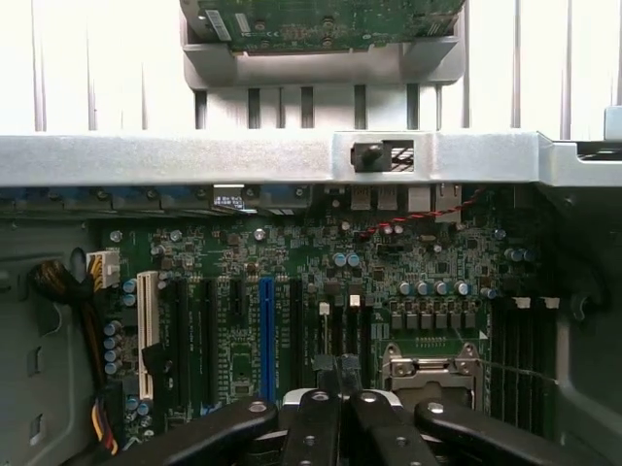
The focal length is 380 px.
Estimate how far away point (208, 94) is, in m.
0.284
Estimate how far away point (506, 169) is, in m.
0.120
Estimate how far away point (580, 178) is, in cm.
13.6
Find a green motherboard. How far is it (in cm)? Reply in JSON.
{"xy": [256, 26], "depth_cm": 22.8}
